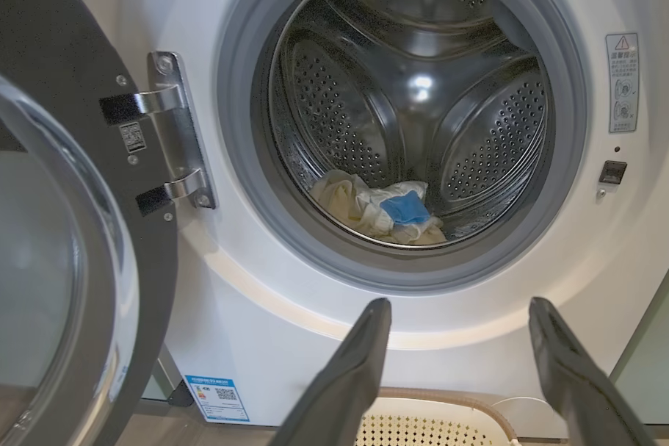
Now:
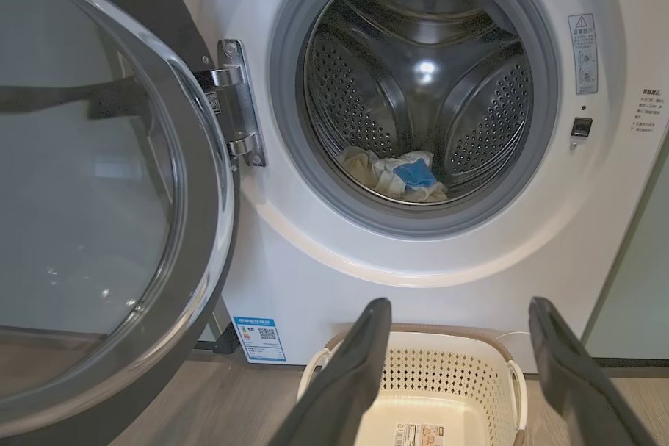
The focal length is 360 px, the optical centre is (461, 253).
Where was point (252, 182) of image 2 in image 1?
[199, 227]
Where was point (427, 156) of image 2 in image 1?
[420, 187]
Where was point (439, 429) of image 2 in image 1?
out of view
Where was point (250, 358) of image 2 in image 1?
[207, 418]
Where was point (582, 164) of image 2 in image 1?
[610, 215]
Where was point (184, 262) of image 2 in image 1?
[83, 355]
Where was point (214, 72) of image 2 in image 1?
[139, 95]
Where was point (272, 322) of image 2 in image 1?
[230, 382]
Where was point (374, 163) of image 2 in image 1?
[359, 193]
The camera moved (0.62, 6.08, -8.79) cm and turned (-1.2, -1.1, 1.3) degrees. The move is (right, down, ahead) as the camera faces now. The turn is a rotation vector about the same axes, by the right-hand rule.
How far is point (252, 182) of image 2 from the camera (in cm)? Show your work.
Match in image 1: (199, 227)
Lens distortion: small
Corrected for the turn = (199, 227) rotated by (1.2, 1.1, -1.3) degrees = (208, 226)
Parallax in x = 208 - 252 = -44 px
Pixels from centre = 208 - 461 = -253 px
Depth = (focal length × move right - pixels from centre × move ahead) / parallax = (360 × 0.62 - (-253) × (-8.79)) / (-44) = (223.2 - 2223.87) / (-44) = -2000.67 / (-44) = 45.5 cm
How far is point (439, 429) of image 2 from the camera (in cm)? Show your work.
Match in image 1: out of view, so can't triangulate
Depth by eye ≈ 59.0 cm
